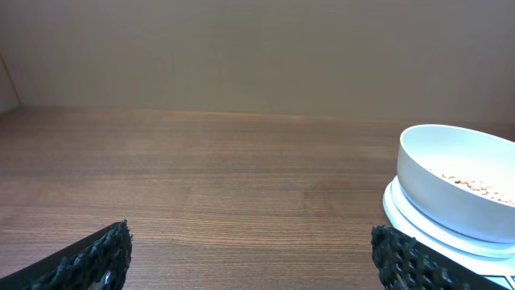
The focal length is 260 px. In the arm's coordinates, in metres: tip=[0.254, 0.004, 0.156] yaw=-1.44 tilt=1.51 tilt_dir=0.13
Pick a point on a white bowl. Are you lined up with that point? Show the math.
White bowl: pixel (453, 150)
Going straight down, the gripper lands: below the image
Offset right in the image: about 0.274 m
Offset up in the image: about 0.239 m
Image right, in the arm's axes = (cos(yaw), sin(yaw)) = (cos(-1.44), sin(-1.44)) = (0.130, -0.991)
Image up, in the arm's axes = (-sin(yaw), cos(yaw)) = (0.991, 0.130)
Move = offset right * image right + offset up * image up = 0.274 * (0.130, -0.991) + 0.239 * (0.991, 0.130) = (0.272, -0.240) m
Target = tip + move = (0.254, 0.004) + (0.272, -0.240) = (0.526, -0.236) m
Length of the move = sqrt(0.272^2 + (-0.240)^2) = 0.363 m
Lined up (within 0.02 m)? 0.363 >= 0.02, so no
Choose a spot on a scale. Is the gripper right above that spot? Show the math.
Scale: pixel (484, 256)
Going straight down, the gripper lands: below the image
Offset right in the image: about 0.235 m
Offset up in the image: about 0.105 m
Image right, in the arm's axes = (cos(yaw), sin(yaw)) = (cos(-1.44), sin(-1.44)) = (0.130, -0.991)
Image up, in the arm's axes = (-sin(yaw), cos(yaw)) = (0.991, 0.130)
Move = offset right * image right + offset up * image up = 0.235 * (0.130, -0.991) + 0.105 * (0.991, 0.130) = (0.135, -0.219) m
Target = tip + move = (0.254, 0.004) + (0.135, -0.219) = (0.389, -0.215) m
Length of the move = sqrt(0.135^2 + (-0.219)^2) = 0.257 m
Lined up (within 0.02 m)? 0.257 >= 0.02, so no
